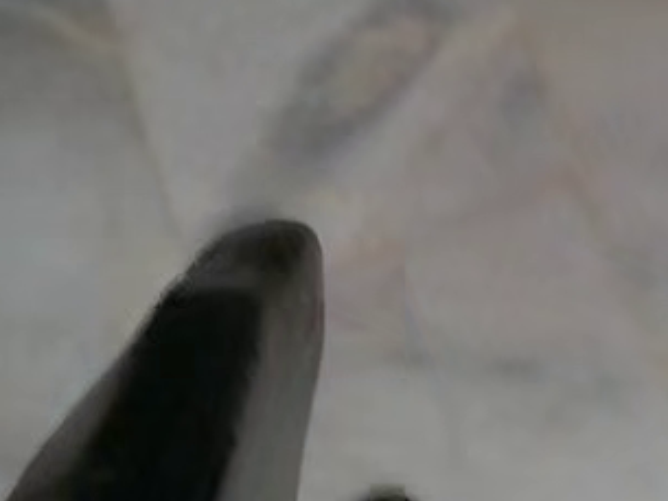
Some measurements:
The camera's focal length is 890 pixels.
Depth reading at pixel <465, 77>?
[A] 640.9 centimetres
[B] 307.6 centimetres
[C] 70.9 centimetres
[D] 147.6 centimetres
[C]
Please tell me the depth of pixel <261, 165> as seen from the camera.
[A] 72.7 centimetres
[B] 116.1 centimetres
[A]
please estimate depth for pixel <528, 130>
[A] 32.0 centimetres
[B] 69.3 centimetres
[B]
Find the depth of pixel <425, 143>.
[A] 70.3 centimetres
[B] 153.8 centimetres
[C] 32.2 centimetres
[A]
